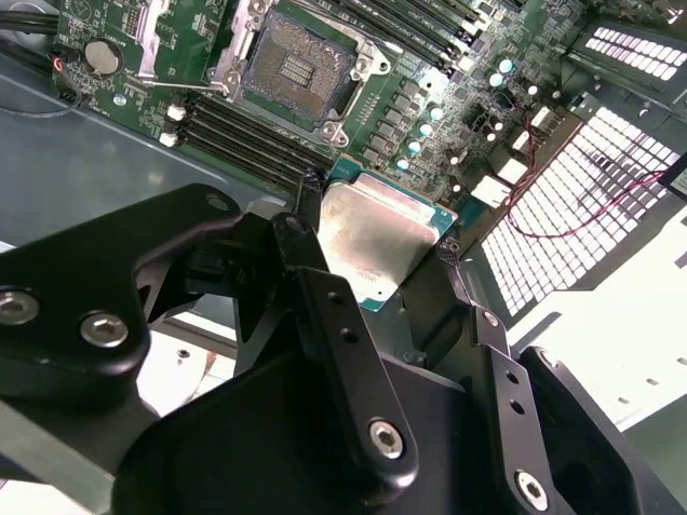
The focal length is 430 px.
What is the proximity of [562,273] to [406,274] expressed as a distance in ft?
0.371

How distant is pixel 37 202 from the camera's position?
31.8cm

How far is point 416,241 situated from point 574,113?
18.4 cm

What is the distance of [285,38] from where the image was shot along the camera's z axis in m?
0.260

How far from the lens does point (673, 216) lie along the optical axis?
17.1 cm

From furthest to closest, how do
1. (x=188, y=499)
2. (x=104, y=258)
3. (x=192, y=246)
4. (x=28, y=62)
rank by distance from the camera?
(x=28, y=62)
(x=192, y=246)
(x=104, y=258)
(x=188, y=499)

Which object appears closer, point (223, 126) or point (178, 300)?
point (178, 300)

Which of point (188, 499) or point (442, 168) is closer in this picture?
point (188, 499)

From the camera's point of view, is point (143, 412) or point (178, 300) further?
point (178, 300)

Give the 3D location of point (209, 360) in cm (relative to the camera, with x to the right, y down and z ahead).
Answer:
(-13.7, 10.5, 43.5)

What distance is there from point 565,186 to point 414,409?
0.214 m

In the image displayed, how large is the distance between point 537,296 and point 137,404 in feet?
0.707

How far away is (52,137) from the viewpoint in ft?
0.945

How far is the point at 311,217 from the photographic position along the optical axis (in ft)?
0.422

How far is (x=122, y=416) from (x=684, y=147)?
9.10 inches

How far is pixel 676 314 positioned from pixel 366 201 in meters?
0.437

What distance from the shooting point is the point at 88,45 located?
0.261m

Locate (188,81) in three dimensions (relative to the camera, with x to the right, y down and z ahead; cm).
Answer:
(-10.2, -11.6, 27.9)

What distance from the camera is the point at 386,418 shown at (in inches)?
2.60

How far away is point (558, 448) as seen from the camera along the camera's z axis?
0.096 meters

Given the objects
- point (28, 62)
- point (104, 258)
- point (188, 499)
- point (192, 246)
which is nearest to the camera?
point (188, 499)

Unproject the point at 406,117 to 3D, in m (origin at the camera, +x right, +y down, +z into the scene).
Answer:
(0.043, -0.095, 0.288)

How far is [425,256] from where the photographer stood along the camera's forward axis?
0.150 meters
